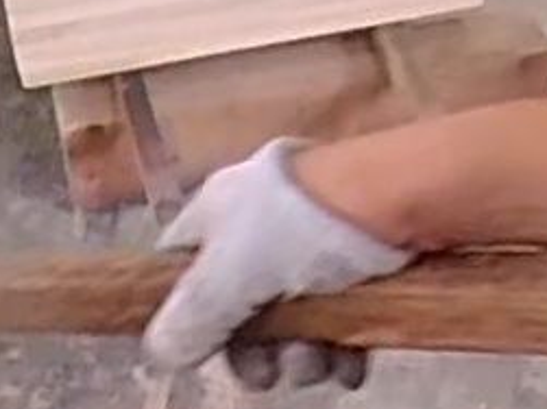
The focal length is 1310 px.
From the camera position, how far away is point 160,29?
3.467ft

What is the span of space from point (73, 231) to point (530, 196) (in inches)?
28.02

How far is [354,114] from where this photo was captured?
110.5 cm

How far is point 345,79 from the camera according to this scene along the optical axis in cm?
111.7

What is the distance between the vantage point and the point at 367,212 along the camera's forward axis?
0.449 metres

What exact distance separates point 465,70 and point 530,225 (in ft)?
2.273

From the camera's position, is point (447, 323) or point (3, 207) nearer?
point (447, 323)

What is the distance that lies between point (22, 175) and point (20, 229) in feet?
0.221

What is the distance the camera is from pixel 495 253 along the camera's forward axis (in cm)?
46.6

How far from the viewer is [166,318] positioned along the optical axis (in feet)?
1.591

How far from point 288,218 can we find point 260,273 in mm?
22

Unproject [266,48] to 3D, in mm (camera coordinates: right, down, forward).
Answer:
(-5, -131, 1104)

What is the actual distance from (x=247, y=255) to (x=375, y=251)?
44 millimetres

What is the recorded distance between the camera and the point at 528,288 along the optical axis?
450mm

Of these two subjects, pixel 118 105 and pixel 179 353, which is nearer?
pixel 179 353

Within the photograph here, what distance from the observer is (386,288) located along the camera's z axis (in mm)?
466

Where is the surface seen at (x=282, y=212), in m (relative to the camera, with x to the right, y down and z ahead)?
(0.003, 0.003, 0.451)

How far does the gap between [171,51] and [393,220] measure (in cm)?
64.8

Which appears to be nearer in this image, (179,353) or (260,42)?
(179,353)

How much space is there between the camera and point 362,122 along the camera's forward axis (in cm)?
109.6

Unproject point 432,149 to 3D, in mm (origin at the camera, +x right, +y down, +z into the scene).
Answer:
(53, -19, 444)
